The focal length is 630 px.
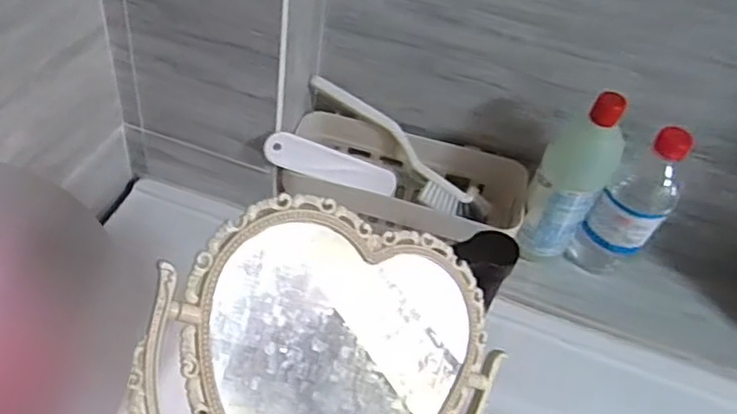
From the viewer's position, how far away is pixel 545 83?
2.094 feet

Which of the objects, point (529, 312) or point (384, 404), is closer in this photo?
point (384, 404)

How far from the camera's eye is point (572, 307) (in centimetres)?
72.5

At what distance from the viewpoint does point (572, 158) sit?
2.017ft

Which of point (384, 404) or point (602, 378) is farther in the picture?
point (602, 378)

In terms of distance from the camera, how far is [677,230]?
69.7cm

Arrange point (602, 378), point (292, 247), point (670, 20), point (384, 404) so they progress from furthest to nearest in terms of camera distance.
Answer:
point (602, 378) > point (670, 20) > point (384, 404) > point (292, 247)

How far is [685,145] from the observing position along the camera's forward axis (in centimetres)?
58.5

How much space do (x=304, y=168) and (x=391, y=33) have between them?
0.553 ft

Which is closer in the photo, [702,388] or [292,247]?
[292,247]

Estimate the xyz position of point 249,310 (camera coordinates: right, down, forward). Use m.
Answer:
(-0.055, 0.048, 0.282)

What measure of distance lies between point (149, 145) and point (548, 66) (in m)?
0.444

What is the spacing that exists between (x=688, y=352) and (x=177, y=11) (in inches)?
24.55

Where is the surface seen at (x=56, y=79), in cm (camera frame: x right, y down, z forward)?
(-29.6, -12.2, 56.9)

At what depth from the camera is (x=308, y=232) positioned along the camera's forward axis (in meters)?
0.295

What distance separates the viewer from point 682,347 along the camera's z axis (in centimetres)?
69.2

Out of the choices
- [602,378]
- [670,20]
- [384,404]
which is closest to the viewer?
[384,404]

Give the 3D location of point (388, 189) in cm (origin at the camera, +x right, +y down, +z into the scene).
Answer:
(2.1, -2.0, 72.3)

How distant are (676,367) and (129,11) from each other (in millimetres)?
667

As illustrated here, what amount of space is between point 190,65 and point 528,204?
0.377 m

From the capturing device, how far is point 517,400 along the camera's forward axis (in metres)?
0.701

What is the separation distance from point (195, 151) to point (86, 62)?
156 millimetres

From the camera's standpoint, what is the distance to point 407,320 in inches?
13.00
